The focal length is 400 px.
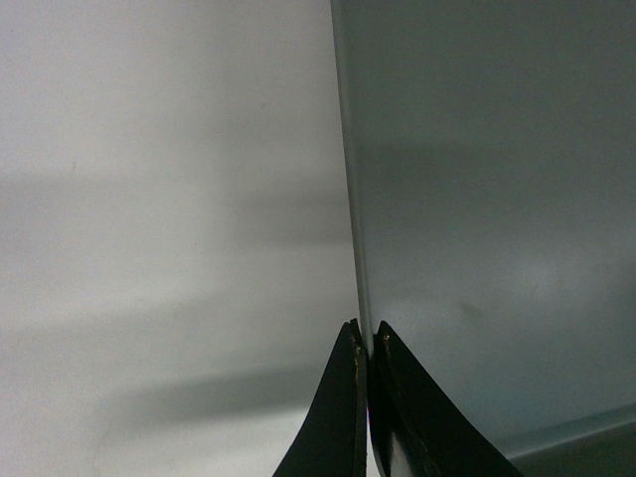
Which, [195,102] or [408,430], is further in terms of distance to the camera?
[195,102]

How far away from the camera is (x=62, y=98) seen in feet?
0.495

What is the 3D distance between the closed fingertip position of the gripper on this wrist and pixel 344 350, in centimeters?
1.6

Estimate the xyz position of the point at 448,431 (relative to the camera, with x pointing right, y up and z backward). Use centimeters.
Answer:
(2.0, -3.1, -6.6)

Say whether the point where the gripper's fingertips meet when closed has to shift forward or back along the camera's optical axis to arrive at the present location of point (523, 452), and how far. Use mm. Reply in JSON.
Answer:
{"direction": "forward", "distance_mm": 22}

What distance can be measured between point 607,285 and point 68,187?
0.196m

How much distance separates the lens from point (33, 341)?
0.457 ft

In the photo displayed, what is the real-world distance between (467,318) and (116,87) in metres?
0.154

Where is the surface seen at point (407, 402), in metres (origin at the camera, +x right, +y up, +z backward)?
(0.015, -0.028, -0.072)

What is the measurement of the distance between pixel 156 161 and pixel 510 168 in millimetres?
128

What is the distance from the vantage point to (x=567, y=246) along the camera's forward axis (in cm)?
12.7

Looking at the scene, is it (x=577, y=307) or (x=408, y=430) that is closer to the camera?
(x=408, y=430)

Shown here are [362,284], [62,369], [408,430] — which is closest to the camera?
[408,430]

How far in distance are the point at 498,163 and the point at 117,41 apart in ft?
0.496

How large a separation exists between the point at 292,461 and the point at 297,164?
0.128 m

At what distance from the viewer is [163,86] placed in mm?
161

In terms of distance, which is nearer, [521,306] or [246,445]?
[521,306]

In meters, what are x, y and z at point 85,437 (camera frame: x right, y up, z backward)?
(-0.084, -0.067, -0.139)

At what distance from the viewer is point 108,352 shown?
0.145 metres

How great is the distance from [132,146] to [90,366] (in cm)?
8.3

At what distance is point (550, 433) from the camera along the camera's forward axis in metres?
0.128

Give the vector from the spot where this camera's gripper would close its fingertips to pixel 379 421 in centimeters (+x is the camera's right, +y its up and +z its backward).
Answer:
(0.3, -1.6, 1.2)

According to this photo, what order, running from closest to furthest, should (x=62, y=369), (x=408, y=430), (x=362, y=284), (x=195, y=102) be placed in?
(x=408, y=430) → (x=362, y=284) → (x=62, y=369) → (x=195, y=102)

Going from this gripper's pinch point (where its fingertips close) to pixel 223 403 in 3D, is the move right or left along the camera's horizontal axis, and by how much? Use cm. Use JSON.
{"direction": "left", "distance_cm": 4.8}

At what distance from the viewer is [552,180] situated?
0.127m

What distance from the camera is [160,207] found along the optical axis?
155mm

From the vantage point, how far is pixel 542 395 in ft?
0.406
